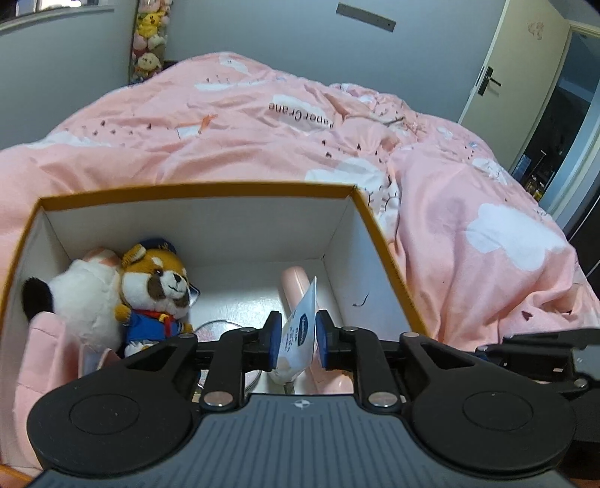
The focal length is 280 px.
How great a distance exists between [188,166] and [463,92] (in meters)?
2.214

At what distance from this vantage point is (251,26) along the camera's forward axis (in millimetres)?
1464

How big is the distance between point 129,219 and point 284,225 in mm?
146

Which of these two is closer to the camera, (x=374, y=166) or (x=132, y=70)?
(x=374, y=166)

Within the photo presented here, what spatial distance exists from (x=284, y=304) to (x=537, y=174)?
14.149ft

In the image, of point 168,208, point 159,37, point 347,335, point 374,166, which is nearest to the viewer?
point 347,335

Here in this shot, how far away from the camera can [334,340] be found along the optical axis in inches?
4.11

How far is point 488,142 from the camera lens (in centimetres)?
181.0

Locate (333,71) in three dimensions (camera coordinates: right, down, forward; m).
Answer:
(0.206, -1.291, 1.693)

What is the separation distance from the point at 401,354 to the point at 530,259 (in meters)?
0.278

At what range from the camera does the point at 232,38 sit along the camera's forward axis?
1522mm

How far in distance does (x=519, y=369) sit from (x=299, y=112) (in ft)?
2.113

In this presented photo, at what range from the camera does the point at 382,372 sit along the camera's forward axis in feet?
0.235

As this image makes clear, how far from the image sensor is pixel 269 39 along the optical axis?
1.541 metres

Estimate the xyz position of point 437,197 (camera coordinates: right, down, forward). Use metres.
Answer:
(0.200, -0.082, 0.384)

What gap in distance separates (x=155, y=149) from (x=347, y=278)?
35.7 cm

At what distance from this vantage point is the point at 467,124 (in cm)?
173.8

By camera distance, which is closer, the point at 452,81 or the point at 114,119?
the point at 114,119

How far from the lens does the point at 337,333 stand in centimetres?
10.9

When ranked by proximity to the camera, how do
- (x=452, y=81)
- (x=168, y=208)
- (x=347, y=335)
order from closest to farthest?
(x=347, y=335) < (x=168, y=208) < (x=452, y=81)

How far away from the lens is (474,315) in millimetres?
246

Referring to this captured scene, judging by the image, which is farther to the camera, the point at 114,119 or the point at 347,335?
the point at 114,119

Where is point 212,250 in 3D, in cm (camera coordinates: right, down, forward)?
(-9.3, -0.1, 26.9)
